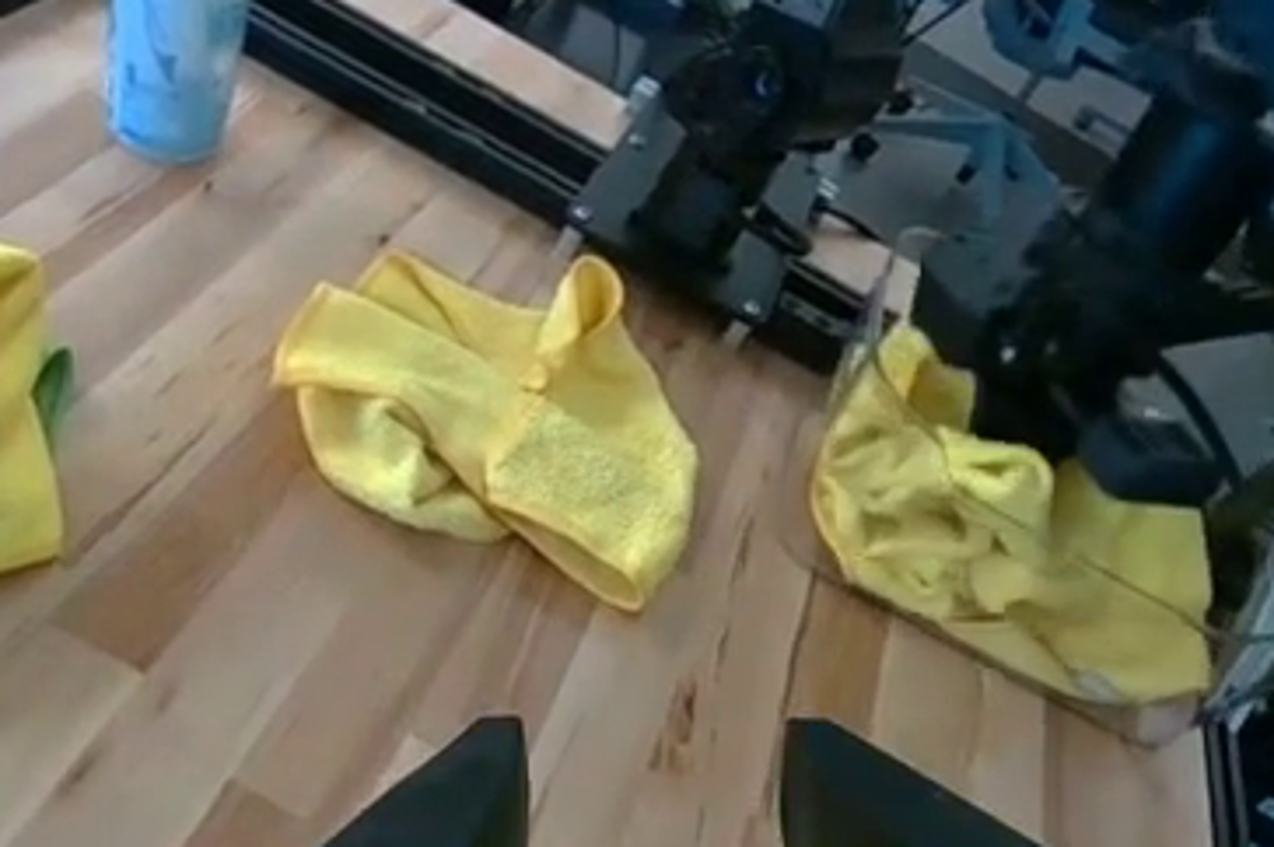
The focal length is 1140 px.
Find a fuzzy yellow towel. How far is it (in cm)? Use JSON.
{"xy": [1058, 572], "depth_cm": 51.5}
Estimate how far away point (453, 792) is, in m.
0.086
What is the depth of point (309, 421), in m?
0.480
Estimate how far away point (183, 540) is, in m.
0.430
